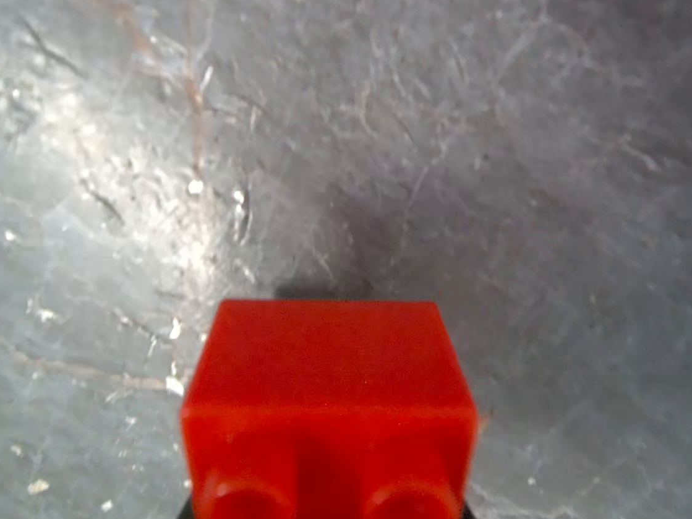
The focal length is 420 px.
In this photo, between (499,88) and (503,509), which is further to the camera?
(503,509)

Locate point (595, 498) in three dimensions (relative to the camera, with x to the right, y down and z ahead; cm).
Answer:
(6.7, 5.9, 12.2)

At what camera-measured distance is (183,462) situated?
112 millimetres

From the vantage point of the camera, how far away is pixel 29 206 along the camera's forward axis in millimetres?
81

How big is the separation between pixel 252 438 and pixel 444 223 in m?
0.05

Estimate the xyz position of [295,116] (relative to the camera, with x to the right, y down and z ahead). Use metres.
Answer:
(-0.009, -0.025, 0.075)

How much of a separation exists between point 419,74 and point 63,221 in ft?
0.25

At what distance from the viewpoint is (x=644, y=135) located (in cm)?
7.9

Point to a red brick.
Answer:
(328, 406)

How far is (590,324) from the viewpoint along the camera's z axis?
0.10 m

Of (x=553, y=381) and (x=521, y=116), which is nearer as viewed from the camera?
(x=521, y=116)

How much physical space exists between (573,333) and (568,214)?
27mm

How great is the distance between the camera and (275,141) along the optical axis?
0.08m

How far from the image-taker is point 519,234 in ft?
0.29

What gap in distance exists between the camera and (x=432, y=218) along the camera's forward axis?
0.09 metres

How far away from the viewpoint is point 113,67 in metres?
0.07

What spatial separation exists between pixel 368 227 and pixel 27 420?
0.10 m

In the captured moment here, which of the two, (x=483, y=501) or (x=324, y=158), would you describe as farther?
(x=483, y=501)
